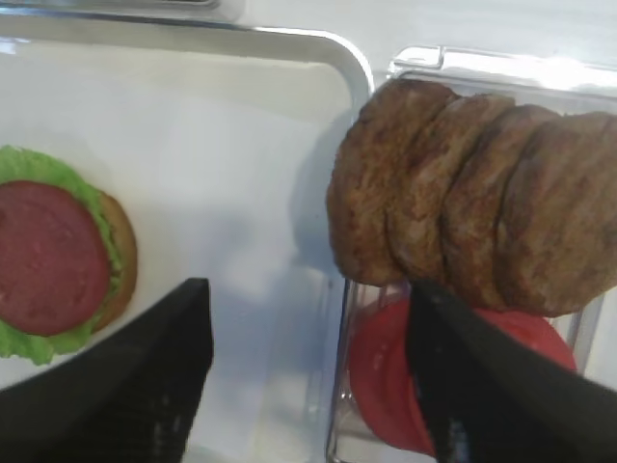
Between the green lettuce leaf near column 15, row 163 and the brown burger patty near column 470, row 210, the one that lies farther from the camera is the green lettuce leaf.
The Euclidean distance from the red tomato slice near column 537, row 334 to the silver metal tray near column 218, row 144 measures 189 millimeters.
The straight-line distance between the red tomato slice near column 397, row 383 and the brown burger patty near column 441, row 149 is 116 millimeters.
